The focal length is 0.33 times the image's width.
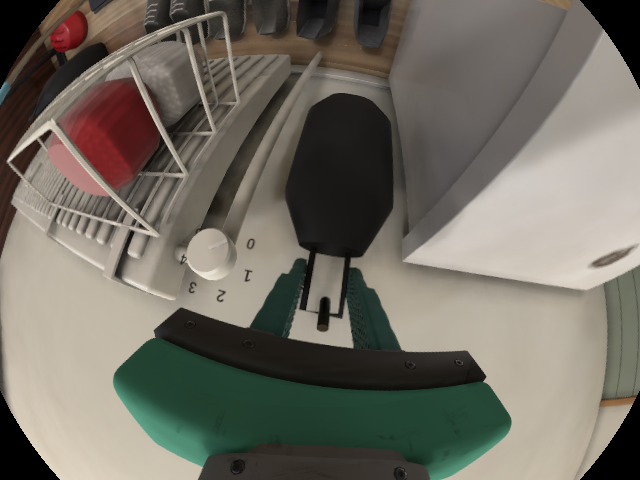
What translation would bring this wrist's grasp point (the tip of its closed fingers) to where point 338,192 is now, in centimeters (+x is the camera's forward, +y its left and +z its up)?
(-2.6, -0.9, 7.4)

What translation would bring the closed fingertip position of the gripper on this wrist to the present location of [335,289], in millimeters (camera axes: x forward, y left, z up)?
(34, -11, -23)

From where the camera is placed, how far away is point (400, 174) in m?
0.32

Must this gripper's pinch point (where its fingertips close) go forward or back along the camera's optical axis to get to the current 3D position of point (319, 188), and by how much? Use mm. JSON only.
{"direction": "back", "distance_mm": 25}

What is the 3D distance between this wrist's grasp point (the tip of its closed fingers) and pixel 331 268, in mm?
44

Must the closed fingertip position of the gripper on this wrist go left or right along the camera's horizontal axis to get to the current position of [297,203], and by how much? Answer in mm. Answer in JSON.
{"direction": "left", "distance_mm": 26}

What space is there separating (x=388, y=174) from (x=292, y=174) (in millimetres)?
94

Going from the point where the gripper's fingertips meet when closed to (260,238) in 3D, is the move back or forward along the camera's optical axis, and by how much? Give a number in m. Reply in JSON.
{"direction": "forward", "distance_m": 0.052}

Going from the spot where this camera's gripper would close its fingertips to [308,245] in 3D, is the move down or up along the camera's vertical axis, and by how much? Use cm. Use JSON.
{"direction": "up", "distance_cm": 2.8}

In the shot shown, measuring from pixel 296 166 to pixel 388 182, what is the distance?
0.09 metres

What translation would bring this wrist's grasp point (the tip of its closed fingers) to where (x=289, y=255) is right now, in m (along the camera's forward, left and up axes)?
(0.046, 0.043, 0.015)

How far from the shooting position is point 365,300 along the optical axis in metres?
0.14

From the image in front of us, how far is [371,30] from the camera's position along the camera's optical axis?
1.020 ft

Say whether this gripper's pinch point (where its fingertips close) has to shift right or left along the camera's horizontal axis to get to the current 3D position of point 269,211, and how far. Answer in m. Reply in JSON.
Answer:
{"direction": "left", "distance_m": 0.073}

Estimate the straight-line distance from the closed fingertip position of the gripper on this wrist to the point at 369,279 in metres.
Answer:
0.07

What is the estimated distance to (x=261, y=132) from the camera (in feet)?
1.12

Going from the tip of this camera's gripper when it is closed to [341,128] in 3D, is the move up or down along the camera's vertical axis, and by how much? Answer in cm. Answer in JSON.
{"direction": "up", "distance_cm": 15.5}

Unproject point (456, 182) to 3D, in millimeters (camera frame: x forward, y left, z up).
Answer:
(145, -112, 47)

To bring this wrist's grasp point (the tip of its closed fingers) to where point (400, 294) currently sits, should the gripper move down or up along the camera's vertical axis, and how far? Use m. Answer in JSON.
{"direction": "down", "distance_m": 0.033}

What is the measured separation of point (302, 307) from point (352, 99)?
0.889 ft
